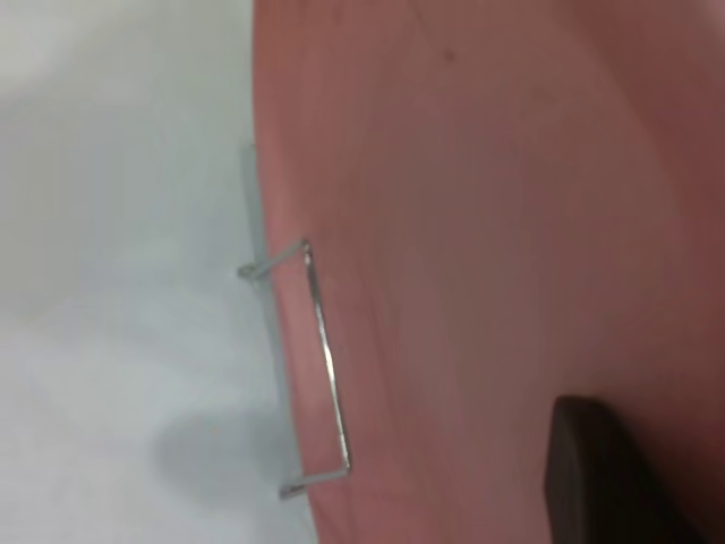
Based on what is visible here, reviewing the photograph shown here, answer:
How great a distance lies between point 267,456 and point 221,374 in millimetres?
36

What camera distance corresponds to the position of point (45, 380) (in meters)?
0.249

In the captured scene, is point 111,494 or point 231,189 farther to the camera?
point 231,189

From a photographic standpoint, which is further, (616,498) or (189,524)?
(189,524)

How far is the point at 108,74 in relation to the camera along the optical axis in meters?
0.281

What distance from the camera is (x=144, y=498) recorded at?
24.9 centimetres

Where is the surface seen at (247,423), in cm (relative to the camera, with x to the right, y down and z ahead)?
(-4.2, 5.6, 26.4)

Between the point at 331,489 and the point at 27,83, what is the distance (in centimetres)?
19.6

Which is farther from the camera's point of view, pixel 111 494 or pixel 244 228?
pixel 244 228

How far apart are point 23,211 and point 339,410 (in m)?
0.140

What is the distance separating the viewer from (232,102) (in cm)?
29.2

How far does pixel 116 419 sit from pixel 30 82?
0.136m

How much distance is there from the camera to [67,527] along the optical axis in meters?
0.241

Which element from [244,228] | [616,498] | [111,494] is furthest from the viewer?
[244,228]

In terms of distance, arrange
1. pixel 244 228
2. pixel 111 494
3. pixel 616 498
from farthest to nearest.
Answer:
pixel 244 228 > pixel 111 494 > pixel 616 498

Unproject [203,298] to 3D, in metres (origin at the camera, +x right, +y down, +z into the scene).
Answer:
(-0.060, 0.008, 0.270)

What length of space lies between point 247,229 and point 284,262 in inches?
1.07

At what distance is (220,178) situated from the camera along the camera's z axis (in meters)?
0.283

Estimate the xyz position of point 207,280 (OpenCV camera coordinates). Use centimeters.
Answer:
(-5.9, 0.1, 27.2)

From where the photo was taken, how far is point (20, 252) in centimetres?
25.7

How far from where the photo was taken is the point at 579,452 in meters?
0.105

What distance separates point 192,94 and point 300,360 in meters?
0.121

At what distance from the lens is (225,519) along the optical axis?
25.4 centimetres
